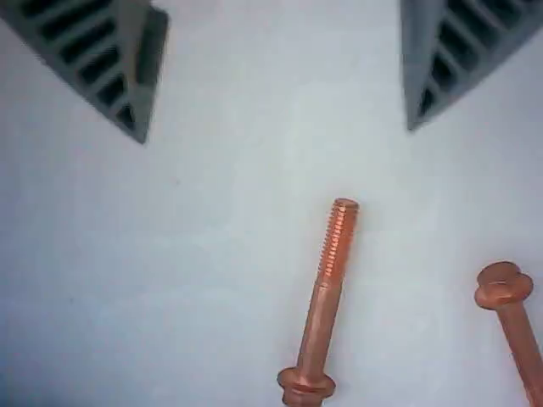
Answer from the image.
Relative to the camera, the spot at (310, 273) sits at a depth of 26.2 cm.
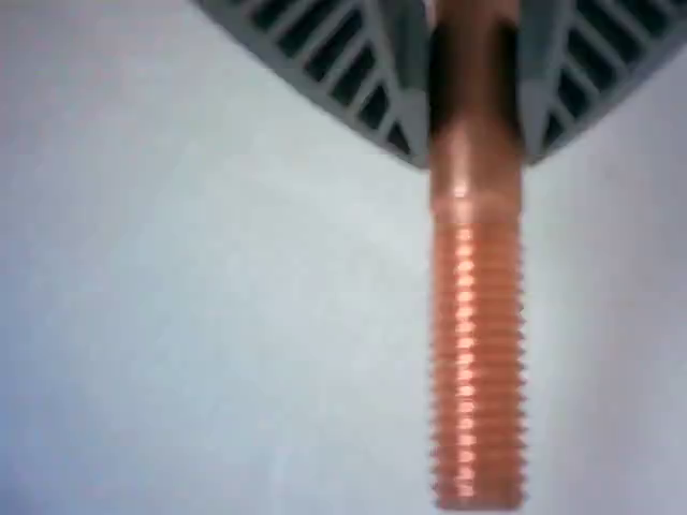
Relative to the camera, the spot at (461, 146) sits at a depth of 8.5 cm.
